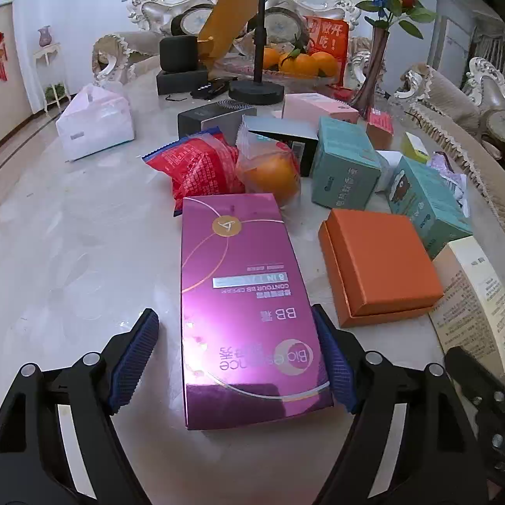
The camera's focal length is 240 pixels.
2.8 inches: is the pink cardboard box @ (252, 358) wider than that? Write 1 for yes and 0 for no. 0
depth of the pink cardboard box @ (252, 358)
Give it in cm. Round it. 8 centimeters.
